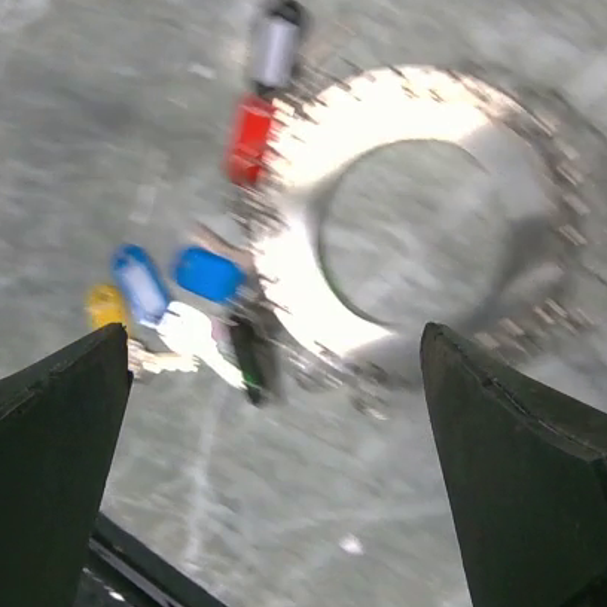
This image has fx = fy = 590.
Input: Distance between the yellow-tagged key near (106, 305) and the blue-tagged key near (136, 274) please
Roughly is fine.
Output: 3 centimetres
Input: How long is the blue-tagged key near (136, 274) physically? Roughly is fine.
Output: It's 5 centimetres long.
Input: How far is the blue-tagged key near (136, 274) from where the picture was taken? Roughly is fine.
Output: About 32 centimetres from the camera.
Input: What's the range from the camera to the yellow-tagged key near (106, 305)? Roughly is fine.
Output: The camera is 32 centimetres from the yellow-tagged key near (106, 305).
